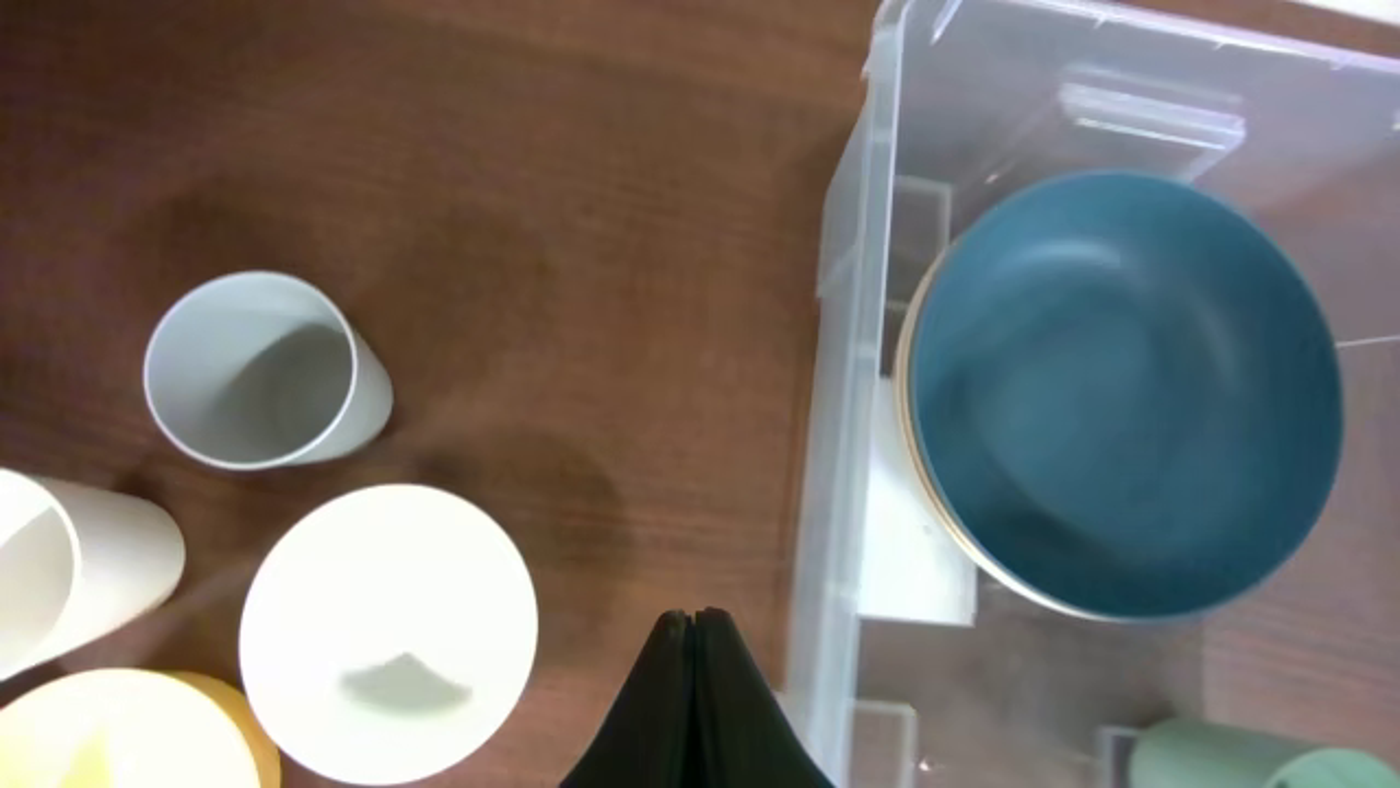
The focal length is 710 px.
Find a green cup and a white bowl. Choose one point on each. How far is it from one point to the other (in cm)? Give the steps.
Green cup: at (1193, 754), depth ≈ 32.1 cm
White bowl: at (390, 616), depth ≈ 33.7 cm
Difference in the image plane ≈ 37.7 cm
Depth difference = 33.7 − 32.1 = 1.6 cm
Total distance = √(difference in the image plane² + depth difference²) = √(37.7² + 1.6²) = 37.7 cm
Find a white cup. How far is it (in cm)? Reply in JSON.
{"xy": [270, 392], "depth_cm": 34.0}
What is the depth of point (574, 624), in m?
0.347
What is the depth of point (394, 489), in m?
0.306
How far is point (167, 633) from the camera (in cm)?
32.8
